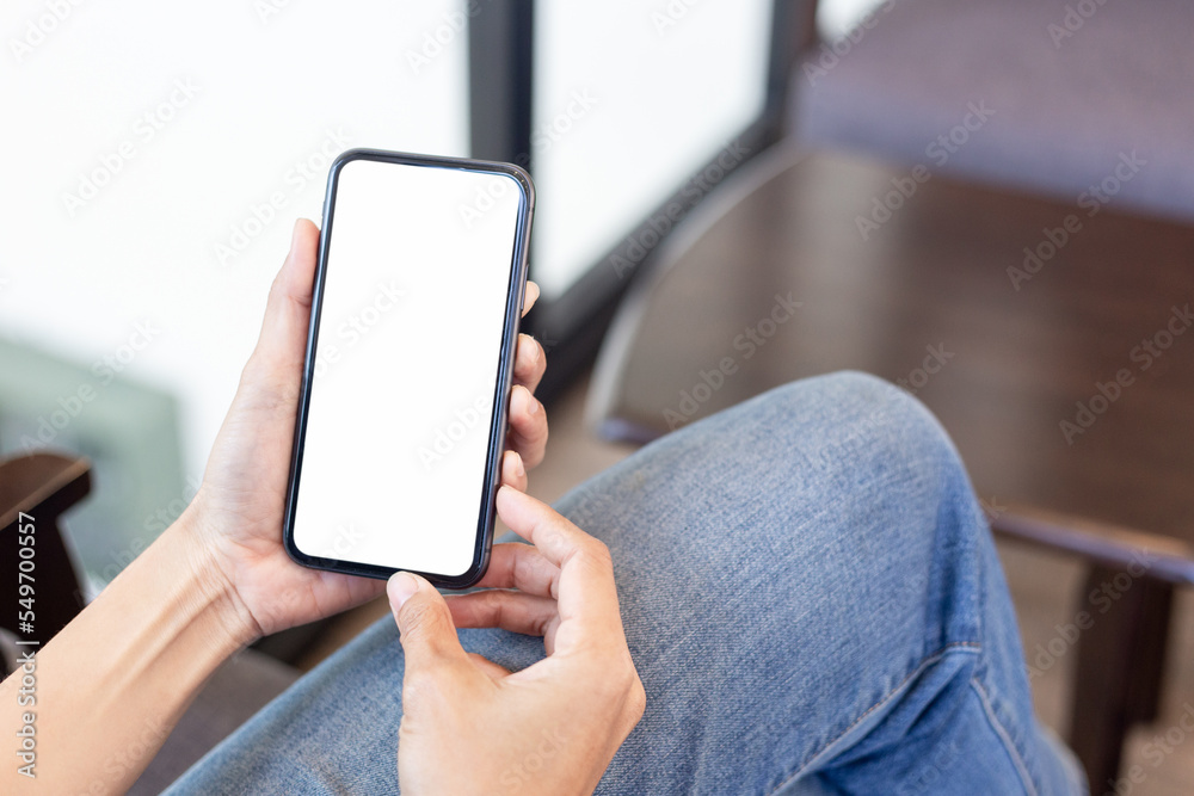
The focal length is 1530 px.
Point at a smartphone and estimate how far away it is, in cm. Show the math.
Location: (408, 368)
Edges: (380, 575), (437, 160)
Apparent size = sqrt((437 - 380)^2 + (575 - 160)^2) = 419 px
Physical size ≈ 14.2 cm
Distance = focal length * physical size / apparent size = 1530 * 14.2 / 419 = 51.9 cm
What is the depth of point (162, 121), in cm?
68.9
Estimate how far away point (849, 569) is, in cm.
54.1
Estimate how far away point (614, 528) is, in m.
0.536
